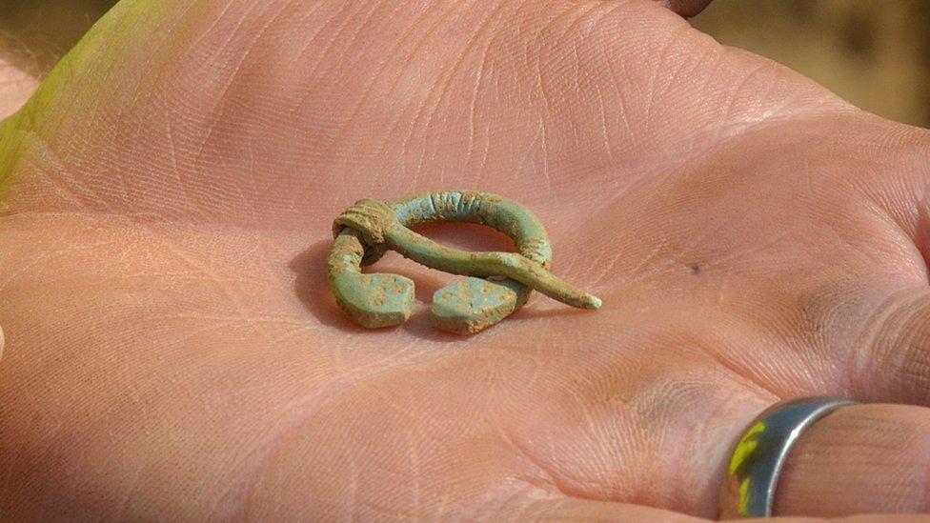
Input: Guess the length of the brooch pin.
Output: 0.036 meters
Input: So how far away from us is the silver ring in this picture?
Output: 0.173 meters
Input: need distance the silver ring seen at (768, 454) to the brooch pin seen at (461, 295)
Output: 0.047 meters
